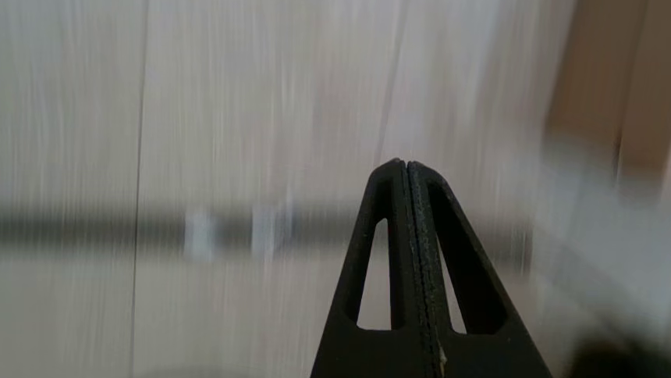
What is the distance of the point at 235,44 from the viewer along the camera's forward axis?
395 millimetres

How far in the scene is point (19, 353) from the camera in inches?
16.95

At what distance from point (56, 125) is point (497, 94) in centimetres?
34.1

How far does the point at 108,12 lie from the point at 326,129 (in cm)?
18.2

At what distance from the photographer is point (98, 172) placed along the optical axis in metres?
0.39

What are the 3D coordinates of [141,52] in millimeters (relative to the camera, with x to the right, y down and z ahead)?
(-145, -102, 389)

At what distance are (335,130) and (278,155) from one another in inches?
1.94

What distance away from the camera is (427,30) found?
0.41 metres

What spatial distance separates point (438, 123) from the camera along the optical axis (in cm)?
40.9

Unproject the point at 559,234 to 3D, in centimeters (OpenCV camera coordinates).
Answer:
(19.9, 4.1, 43.9)

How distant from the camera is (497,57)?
1.339 feet

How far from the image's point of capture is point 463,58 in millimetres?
408

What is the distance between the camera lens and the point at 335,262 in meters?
0.42

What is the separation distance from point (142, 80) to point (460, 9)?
254mm

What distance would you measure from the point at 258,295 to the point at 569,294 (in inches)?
11.07

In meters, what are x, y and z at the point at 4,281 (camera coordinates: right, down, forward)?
(-0.263, 0.074, 0.412)

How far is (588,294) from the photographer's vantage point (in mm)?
453

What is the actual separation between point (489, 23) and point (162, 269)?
1.089 feet
